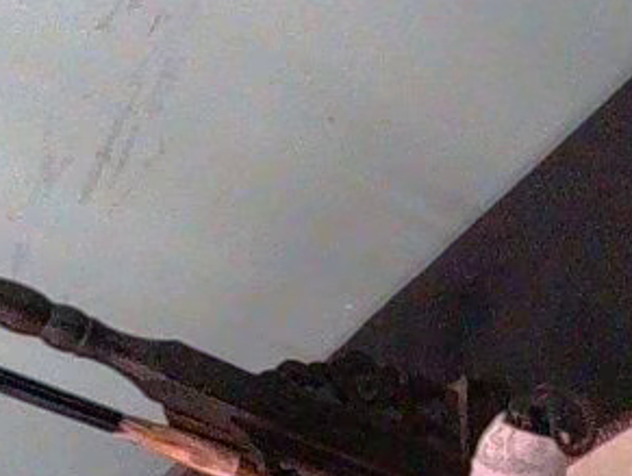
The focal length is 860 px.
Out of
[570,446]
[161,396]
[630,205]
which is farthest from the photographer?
[630,205]

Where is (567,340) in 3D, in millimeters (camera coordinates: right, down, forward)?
(94, 38, 310)

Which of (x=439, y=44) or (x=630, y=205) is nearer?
(x=630, y=205)

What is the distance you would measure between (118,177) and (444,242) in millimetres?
161

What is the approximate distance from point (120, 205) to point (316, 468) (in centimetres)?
21.8

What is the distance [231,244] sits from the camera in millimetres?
450

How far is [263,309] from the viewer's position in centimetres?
48.3

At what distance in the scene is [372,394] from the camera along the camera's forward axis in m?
0.290

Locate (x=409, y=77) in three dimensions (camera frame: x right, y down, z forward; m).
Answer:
(0.040, -0.067, 0.368)

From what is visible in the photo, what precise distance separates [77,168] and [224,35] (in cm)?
10.7

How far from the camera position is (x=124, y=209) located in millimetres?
439

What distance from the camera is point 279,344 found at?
505 millimetres

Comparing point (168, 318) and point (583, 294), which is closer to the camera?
point (583, 294)

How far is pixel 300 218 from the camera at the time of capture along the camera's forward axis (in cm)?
43.3

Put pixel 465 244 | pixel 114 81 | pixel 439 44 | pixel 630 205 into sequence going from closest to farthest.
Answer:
pixel 630 205, pixel 439 44, pixel 114 81, pixel 465 244

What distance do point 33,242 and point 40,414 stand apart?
0.543 ft

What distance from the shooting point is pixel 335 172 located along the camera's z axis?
0.410 metres

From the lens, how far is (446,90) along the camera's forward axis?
372 mm

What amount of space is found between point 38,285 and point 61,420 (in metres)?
0.135

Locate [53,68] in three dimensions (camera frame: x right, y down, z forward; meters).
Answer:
(-0.109, -0.070, 0.384)

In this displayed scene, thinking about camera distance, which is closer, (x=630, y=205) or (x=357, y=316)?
(x=630, y=205)

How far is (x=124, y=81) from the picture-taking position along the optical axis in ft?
1.264

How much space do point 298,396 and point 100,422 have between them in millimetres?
59
